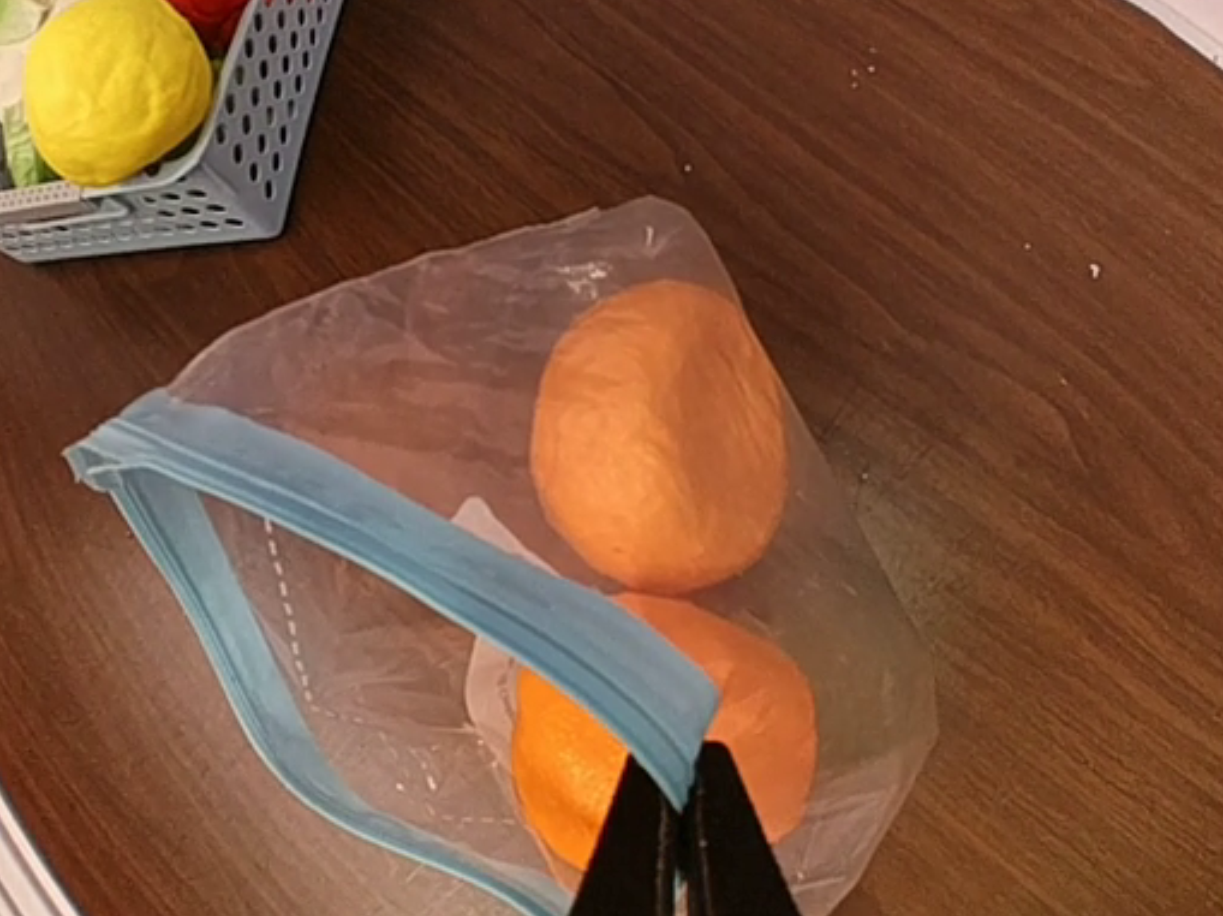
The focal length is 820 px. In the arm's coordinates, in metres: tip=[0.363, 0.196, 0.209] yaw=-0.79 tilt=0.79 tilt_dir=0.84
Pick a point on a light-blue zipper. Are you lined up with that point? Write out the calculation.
Light-blue zipper: at (561, 643)
Spot straight below the gripper: (720, 693)
Offset right in the picture ≈ -0.013 m
Offset up in the picture ≈ 0.017 m
Picture right, in the arm's axes = (cos(yaw), sin(yaw)) = (cos(-0.79), sin(-0.79)) = (0.704, -0.710)
Picture up, in the arm's axes = (-sin(yaw), cos(yaw)) = (0.710, 0.704)
Move = offset right · picture right + offset up · picture up = -0.013 · (0.704, -0.710) + 0.017 · (0.710, 0.704) = (0.003, 0.021) m
New position = tip + move = (0.363, 0.196) + (0.003, 0.021) = (0.366, 0.217) m
Length of the move = √(0.003² + 0.021²) = 0.021 m
Lined up (within 0.02 m)? 0.021 ≥ 0.02, so no
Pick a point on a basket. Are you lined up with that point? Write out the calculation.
Basket: at (219, 191)
Spot straight below the gripper: (720, 693)
Offset right in the picture ≈ -0.200 m
Offset up in the picture ≈ 0.187 m
Picture right, in the arm's axes = (cos(yaw), sin(yaw)) = (cos(-0.79), sin(-0.79)) = (0.704, -0.710)
Picture up, in the arm's axes = (-sin(yaw), cos(yaw)) = (0.710, 0.704)
Move = offset right · picture right + offset up · picture up = -0.200 · (0.704, -0.710) + 0.187 · (0.710, 0.704) = (-0.008, 0.274) m
New position = tip + move = (0.363, 0.196) + (-0.008, 0.274) = (0.355, 0.470) m
Length of the move = √((-0.008)² + 0.274²) = 0.274 m
Lined up (within 0.02 m)? 0.274 ≥ 0.02, so no
